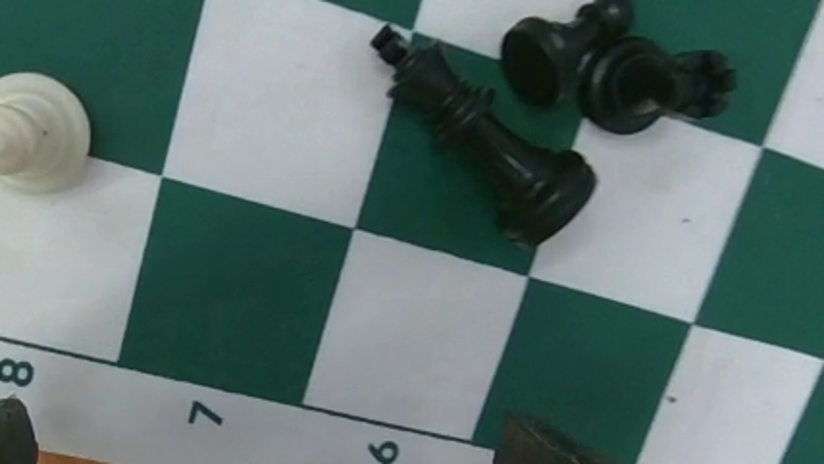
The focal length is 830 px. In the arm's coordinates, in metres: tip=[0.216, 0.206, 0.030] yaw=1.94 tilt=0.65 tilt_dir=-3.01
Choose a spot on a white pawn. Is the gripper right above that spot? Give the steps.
White pawn: at (27, 118)
Spot straight below the gripper: (252, 398)
Error right in the picture ~ -0.036 m
Error up in the picture ~ 0.055 m
Picture right, in the arm's axes = (cos(yaw), sin(yaw)) = (cos(1.94), sin(1.94)) = (-0.361, 0.933)
Picture up, in the arm's axes = (-sin(yaw), cos(yaw)) = (-0.933, -0.361)
Move = error right * picture right + error up * picture up = -0.036 * (-0.361, 0.933) + 0.055 * (-0.933, -0.361) = (-0.038, -0.053) m
Goal = tip + move = (0.216, 0.206) + (-0.038, -0.053) = (0.178, 0.153) m
Distance to move = sqrt((-0.038)**2 + (-0.053)**2) = 0.065 m
Lined up (within 0.02 m)? 0.065 >= 0.02, so no
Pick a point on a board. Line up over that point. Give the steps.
Board: at (809, 324)
Spot straight below the gripper: (252, 398)
Error right in the picture ~ 0.120 m
Error up in the picture ~ 0.009 m
Picture right, in the arm's axes = (cos(yaw), sin(yaw)) = (cos(1.94), sin(1.94)) = (-0.361, 0.933)
Picture up, in the arm's axes = (-sin(yaw), cos(yaw)) = (-0.933, -0.361)
Move = error right * picture right + error up * picture up = 0.120 * (-0.361, 0.933) + 0.009 * (-0.933, -0.361) = (-0.052, 0.109) m
Goal = tip + move = (0.216, 0.206) + (-0.052, 0.109) = (0.164, 0.315) m
Distance to move = sqrt((-0.052)**2 + 0.109**2) = 0.121 m
Lined up already (within 0.02 m)? 0.121 >= 0.02, so no
